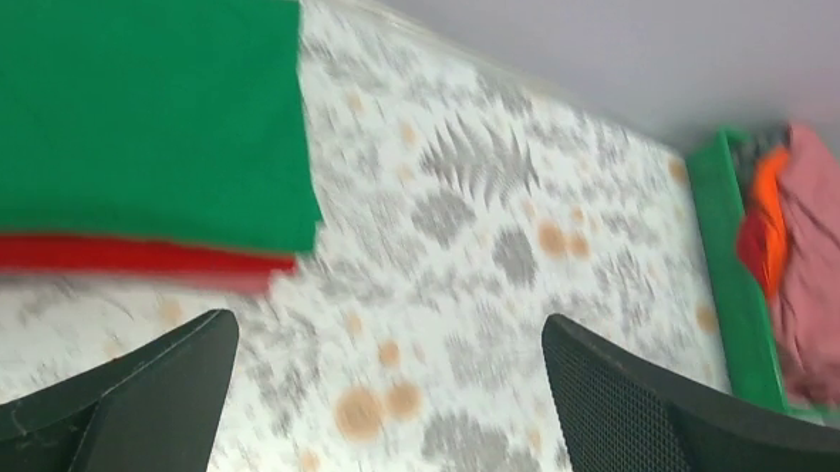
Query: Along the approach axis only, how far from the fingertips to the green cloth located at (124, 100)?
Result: 199 millimeters.
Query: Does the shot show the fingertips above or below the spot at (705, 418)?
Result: Above.
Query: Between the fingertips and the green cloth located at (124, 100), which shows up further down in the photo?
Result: The fingertips.
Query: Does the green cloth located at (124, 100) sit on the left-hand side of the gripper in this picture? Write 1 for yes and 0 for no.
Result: 1
